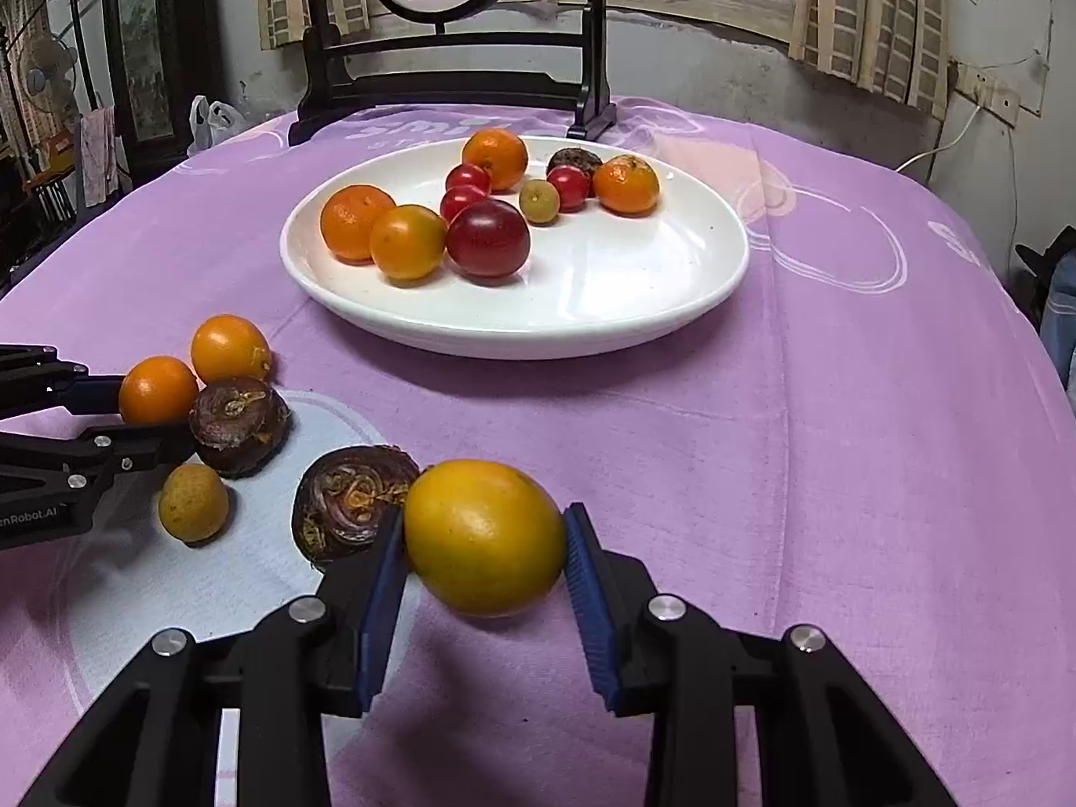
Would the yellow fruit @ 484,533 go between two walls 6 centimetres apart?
yep
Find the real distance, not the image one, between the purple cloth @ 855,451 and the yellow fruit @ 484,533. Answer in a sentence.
The 3D distance between the purple cloth @ 855,451 and the yellow fruit @ 484,533 comes to 15.8 centimetres.
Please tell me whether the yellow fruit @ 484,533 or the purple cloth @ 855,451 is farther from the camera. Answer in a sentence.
Of the yellow fruit @ 484,533 and the purple cloth @ 855,451, the camera is farther from the purple cloth.
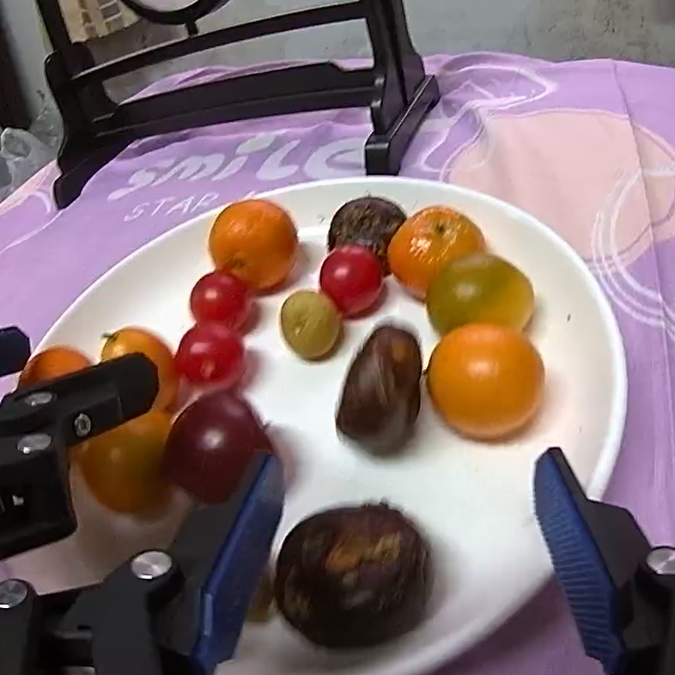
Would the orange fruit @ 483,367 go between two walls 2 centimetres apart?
nope
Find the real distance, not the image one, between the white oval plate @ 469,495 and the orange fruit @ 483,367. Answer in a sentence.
The 3D distance between the white oval plate @ 469,495 and the orange fruit @ 483,367 comes to 4.1 centimetres.
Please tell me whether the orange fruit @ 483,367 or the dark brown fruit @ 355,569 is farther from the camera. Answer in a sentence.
Of the orange fruit @ 483,367 and the dark brown fruit @ 355,569, the camera is farther from the orange fruit.
